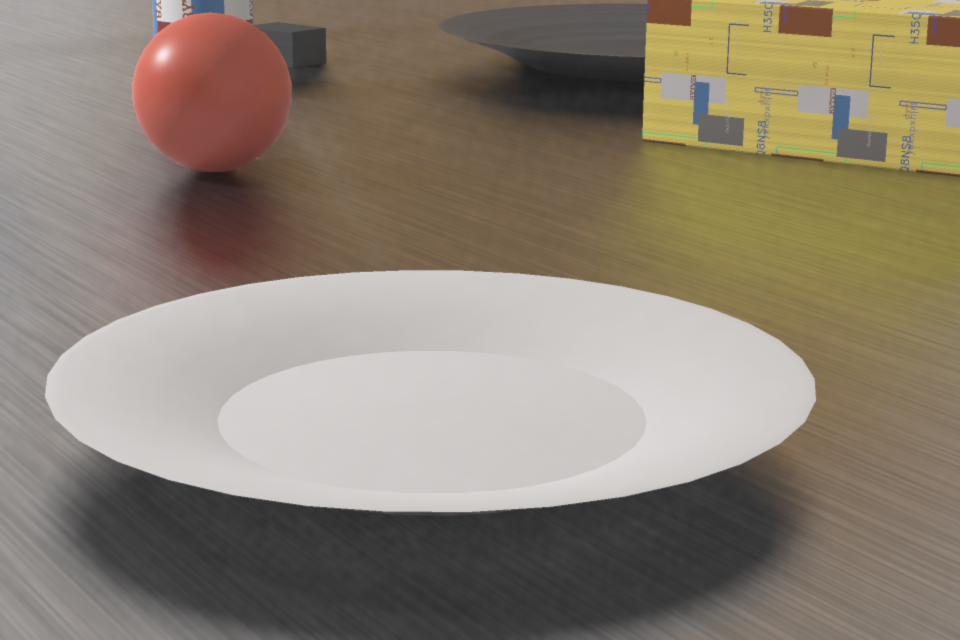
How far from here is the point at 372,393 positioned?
472 millimetres

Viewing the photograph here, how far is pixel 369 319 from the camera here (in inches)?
20.37

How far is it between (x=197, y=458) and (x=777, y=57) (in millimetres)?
465

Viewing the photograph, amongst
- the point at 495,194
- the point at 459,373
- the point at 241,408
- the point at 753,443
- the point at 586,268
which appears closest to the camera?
the point at 753,443

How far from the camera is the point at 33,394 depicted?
48.1cm

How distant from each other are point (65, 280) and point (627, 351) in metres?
0.20

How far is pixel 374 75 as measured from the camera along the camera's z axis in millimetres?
1029

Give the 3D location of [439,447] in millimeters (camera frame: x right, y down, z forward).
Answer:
(-10, 31, 433)

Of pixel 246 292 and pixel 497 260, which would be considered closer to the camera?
pixel 246 292

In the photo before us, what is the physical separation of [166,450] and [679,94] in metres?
0.47

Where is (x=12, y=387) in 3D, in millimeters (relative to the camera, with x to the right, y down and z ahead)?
(-127, 18, 486)

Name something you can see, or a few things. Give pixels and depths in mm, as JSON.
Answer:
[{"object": "plate", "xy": [430, 391], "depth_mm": 474}]

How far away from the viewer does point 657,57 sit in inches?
32.56

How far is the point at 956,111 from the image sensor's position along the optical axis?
764 millimetres

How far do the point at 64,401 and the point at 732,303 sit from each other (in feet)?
0.77

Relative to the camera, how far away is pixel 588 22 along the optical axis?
1178 mm

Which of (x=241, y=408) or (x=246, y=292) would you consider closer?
(x=241, y=408)

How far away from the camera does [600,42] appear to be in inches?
45.14
